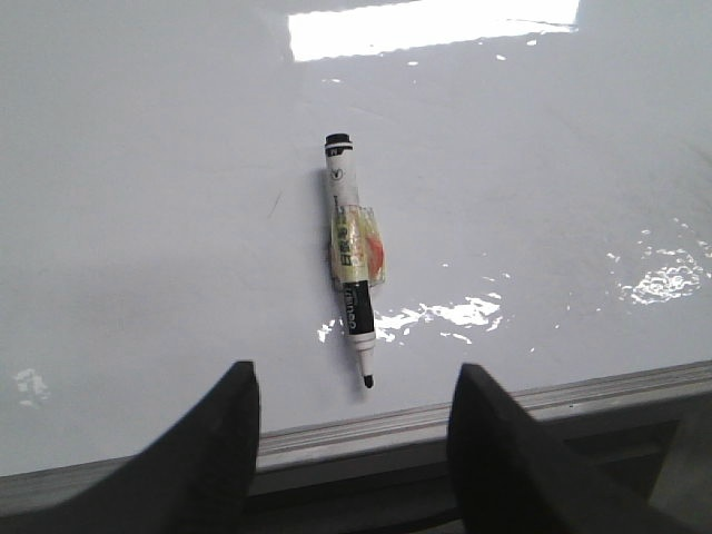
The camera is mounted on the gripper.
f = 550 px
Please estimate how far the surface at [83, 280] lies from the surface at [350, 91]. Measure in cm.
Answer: 18 centimetres
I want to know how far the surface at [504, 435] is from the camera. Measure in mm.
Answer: 85 millimetres
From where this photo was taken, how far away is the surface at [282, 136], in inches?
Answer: 12 inches
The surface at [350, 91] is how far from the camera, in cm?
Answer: 32 centimetres
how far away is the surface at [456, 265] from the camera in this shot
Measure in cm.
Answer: 32 centimetres
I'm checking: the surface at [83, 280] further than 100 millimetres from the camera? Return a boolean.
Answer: True
